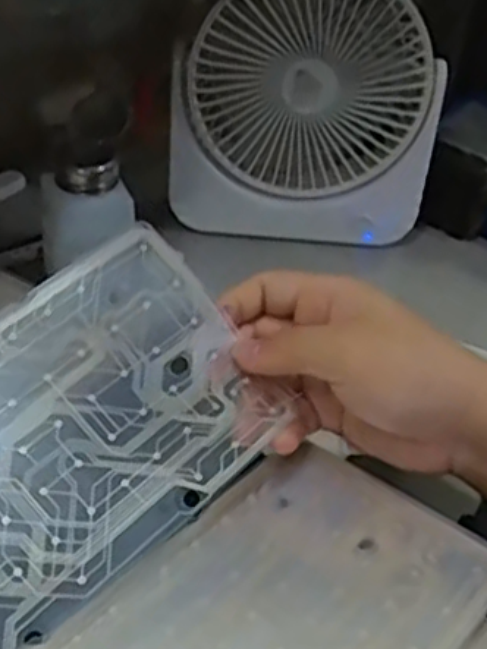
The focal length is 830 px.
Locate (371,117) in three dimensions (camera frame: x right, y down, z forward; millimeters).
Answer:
(92, -149, 607)

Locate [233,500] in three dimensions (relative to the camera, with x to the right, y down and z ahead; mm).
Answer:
(-4, 82, 383)

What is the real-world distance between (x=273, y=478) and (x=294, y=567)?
0.171 ft

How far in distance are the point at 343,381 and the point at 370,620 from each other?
100 millimetres

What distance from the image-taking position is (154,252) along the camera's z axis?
397 mm

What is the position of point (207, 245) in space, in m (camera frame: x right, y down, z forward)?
(-0.028, -0.061, 0.644)

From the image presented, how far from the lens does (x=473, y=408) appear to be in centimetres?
36.2

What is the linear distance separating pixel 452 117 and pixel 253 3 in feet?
0.909

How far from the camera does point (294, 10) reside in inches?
21.64

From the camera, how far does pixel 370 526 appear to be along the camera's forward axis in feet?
1.231

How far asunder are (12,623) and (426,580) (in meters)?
0.170

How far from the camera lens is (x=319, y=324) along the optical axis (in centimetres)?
38.1

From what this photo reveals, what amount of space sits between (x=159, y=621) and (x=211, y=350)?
0.412 ft

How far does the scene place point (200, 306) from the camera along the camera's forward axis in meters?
0.395

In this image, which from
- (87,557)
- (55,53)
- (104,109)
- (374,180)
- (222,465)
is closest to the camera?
(87,557)

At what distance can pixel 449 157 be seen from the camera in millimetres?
673

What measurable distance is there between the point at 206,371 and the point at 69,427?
0.230 feet

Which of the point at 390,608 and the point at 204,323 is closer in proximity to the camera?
the point at 390,608

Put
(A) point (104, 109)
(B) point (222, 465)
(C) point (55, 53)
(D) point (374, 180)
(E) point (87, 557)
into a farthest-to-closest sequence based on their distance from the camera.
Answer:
1. (C) point (55, 53)
2. (D) point (374, 180)
3. (A) point (104, 109)
4. (B) point (222, 465)
5. (E) point (87, 557)

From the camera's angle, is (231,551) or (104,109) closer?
(231,551)

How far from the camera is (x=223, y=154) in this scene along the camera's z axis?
0.623 meters

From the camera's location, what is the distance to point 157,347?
381mm
